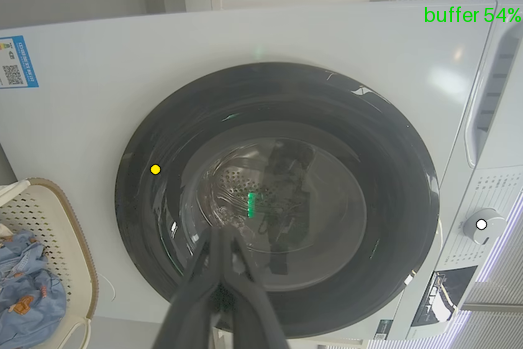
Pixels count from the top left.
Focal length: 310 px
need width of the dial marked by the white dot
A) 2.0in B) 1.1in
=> A) 2.0in
